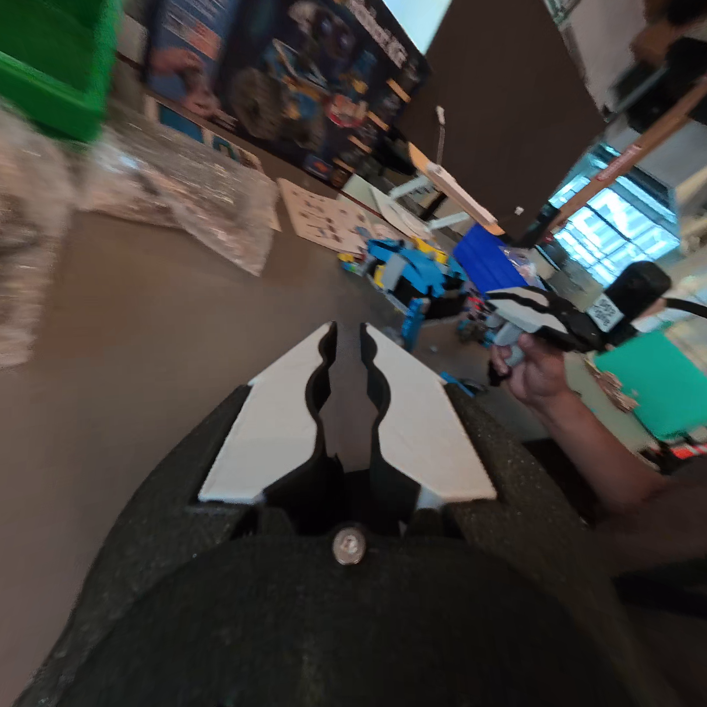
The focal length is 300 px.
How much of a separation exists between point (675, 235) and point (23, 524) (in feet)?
24.024

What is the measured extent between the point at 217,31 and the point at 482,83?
1.441 ft

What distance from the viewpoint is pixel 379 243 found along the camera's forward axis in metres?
0.337

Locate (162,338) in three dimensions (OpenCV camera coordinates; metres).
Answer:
(-0.120, -0.009, 0.186)

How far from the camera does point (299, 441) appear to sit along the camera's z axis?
0.247 ft

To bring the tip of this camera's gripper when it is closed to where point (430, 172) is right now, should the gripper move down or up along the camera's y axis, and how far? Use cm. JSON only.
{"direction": "up", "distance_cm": 32.8}

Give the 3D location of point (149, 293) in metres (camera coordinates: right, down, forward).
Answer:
(-0.137, -0.040, 0.198)

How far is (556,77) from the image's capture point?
1.837 feet

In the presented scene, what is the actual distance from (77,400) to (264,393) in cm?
11.8

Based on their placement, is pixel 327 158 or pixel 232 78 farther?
pixel 327 158

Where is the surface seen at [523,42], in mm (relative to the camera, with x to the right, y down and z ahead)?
(292, -534, 509)

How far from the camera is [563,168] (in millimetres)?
672

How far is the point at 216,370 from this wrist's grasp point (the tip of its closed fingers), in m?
0.104

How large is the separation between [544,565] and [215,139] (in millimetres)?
497

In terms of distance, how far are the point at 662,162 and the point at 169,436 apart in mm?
6260

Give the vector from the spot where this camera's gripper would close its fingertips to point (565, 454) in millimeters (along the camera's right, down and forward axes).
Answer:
(315, 165, 290)

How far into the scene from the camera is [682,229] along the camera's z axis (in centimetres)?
468.0

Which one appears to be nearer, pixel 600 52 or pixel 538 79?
pixel 538 79

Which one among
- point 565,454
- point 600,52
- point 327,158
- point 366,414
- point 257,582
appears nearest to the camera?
point 257,582

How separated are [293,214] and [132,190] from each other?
0.207m

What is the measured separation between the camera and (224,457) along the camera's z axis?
7.1 cm

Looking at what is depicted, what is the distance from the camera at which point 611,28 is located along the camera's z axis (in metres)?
3.569

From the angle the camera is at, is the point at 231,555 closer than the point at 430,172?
Yes

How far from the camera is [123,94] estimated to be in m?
0.310

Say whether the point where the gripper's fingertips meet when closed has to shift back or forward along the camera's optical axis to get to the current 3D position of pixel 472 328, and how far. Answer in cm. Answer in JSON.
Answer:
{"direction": "forward", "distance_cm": 33.7}

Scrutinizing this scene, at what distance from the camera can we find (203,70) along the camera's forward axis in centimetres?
34.8

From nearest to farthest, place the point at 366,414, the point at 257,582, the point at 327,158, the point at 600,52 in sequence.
1. the point at 257,582
2. the point at 366,414
3. the point at 327,158
4. the point at 600,52
